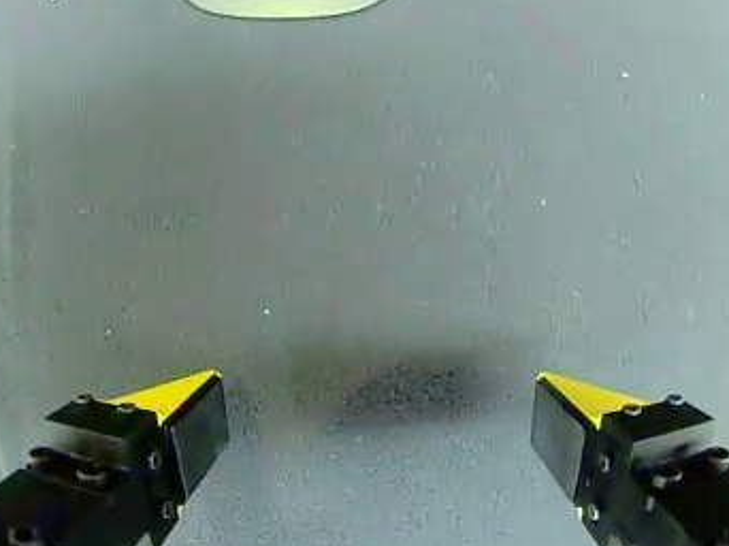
distance between the spot at <212, 408> and the spot at <536, 308> (cm) = 9.3
range to the spot at <197, 291> (cm) = 12.4
the spot at <233, 544> camera range (cm) = 13.0
the spot at <536, 308> vs the spot at <212, 408> depth delta (cm) = 2.4
depth of the spot at <137, 94> (cm) = 11.9
lens-to-spot at <418, 466> distance (cm) = 12.8
